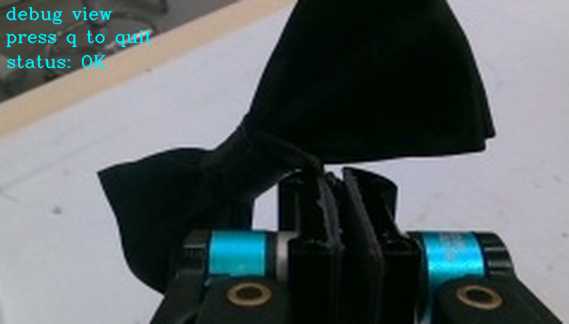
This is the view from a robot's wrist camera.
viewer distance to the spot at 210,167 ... 11.0 cm.
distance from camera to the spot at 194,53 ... 43.8 cm.
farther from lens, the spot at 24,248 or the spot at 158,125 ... The spot at 158,125.
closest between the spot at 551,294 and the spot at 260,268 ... The spot at 260,268.
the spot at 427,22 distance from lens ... 9.5 cm.
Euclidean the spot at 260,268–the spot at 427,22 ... 5.3 cm.
